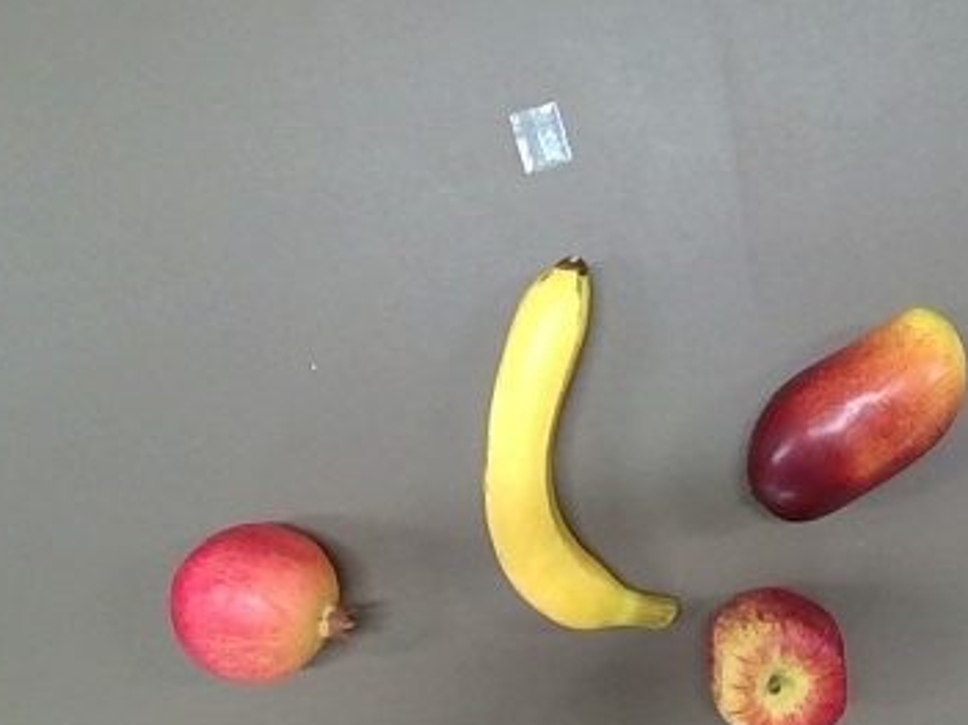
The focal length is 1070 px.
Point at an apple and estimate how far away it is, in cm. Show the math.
Location: (779, 665)
Opposite edges: (710, 667), (845, 667)
Span in the image = 845 - 710 = 135 px
Real span: about 6.3 cm
Distance from the camera = focal length * real span / span in the image = 1070 * 6.3 / 135 = 49.9 cm
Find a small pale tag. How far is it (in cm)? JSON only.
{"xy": [541, 136], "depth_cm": 51.9}
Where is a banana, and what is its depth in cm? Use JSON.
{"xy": [547, 458], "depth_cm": 52.3}
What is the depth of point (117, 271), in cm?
53.7
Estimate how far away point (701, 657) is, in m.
0.56
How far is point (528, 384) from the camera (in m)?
0.51
